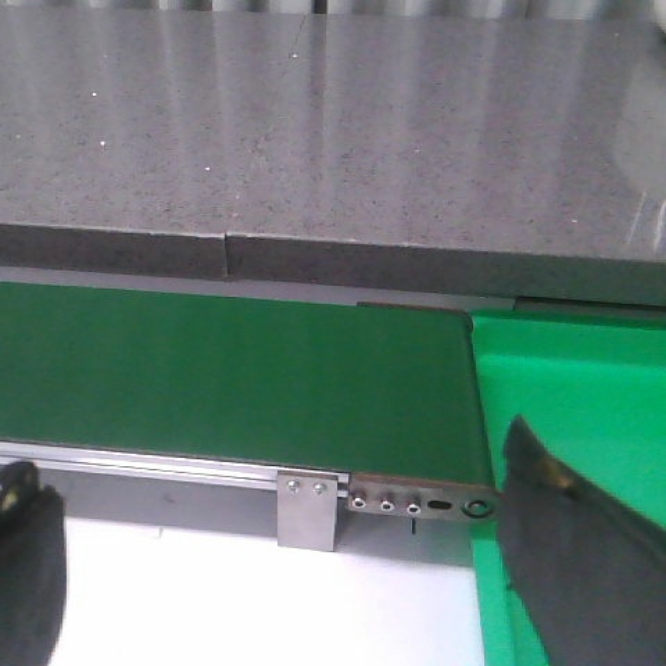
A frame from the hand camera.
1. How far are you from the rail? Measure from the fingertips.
I estimate 11.7 inches.
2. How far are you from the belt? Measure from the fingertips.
I estimate 13.1 inches.
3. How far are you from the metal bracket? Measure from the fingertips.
I estimate 11.2 inches.
